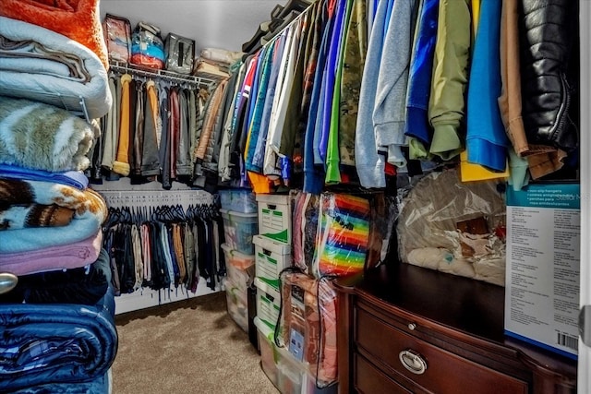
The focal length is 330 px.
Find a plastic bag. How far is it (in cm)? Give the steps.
Position in the image: (309, 324)
Opposite edges: (297, 272), (323, 387)
Size in pixels = √((323 − 297)² + (387 − 272)²) = 118 px
Actual size ≈ 56.8 cm
Depth = focal length × actual size / size in pixels = 330 × 56.8 / 118 = 158.8 cm
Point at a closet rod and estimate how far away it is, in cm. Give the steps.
Position in the image: (155, 197)
Opposite edges: (103, 197), (212, 197)
Size in pixels = 212 − 103 = 109 px
Actual size ≈ 101.4 cm
Depth = focal length × actual size / size in pixels = 330 × 101.4 / 109 = 307.0 cm
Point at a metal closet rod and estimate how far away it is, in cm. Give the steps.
Position in the image: (162, 75)
Opposite edges: (109, 65), (216, 83)
Size in pixels = √((216 − 109)² + (83 − 65)²) = 109 px
Actual size ≈ 98.3 cm
Depth = focal length × actual size / size in pixels = 330 × 98.3 / 109 = 297.6 cm
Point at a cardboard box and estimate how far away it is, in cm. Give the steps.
Position in the image: (543, 265)
Opposite edges: (545, 184), (547, 348)
Size in pixels = √((547 − 545)² + (348 − 184)²) = 164 px
Actual size ≈ 47.0 cm
Depth = focal length × actual size / size in pixels = 330 × 47.0 / 164 = 94.6 cm
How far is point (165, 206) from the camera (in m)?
3.11
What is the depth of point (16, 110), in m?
0.82
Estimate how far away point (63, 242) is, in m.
0.85
